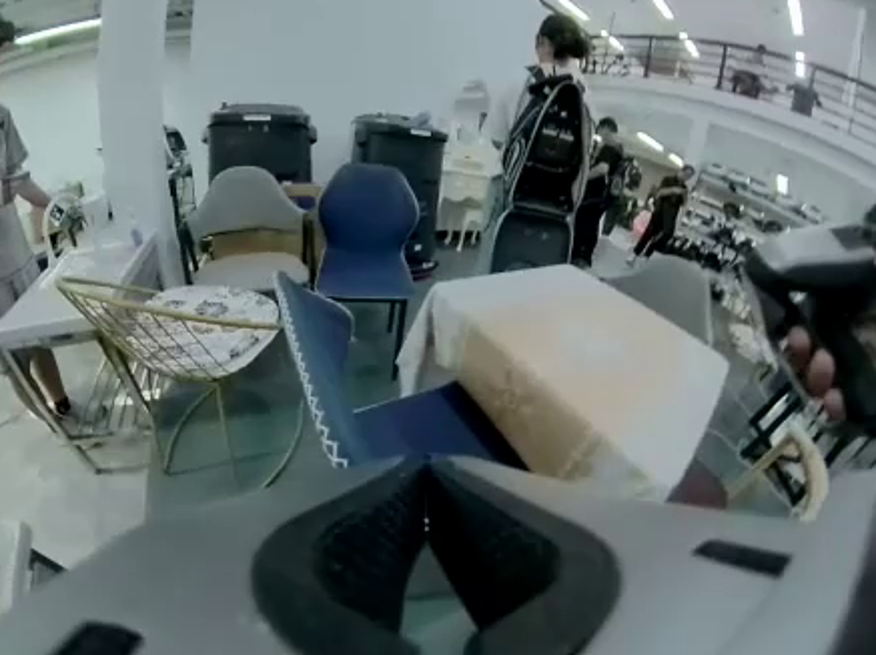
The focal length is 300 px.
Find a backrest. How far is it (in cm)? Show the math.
Location: (365, 203)
Edge pixels: (319, 207), (417, 207)
Size in pixels = 417 - 319 = 98 px
True size ≈ 43.0 cm
Depth = focal length · true size / size in pixels = 300 · 43.0 / 98 = 131.6 cm
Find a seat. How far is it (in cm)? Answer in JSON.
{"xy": [442, 421], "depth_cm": 65.8}
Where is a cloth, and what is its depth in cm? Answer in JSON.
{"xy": [602, 395], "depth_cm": 46.5}
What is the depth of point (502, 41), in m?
2.162
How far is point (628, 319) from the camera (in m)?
0.739
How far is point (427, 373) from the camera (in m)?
0.829
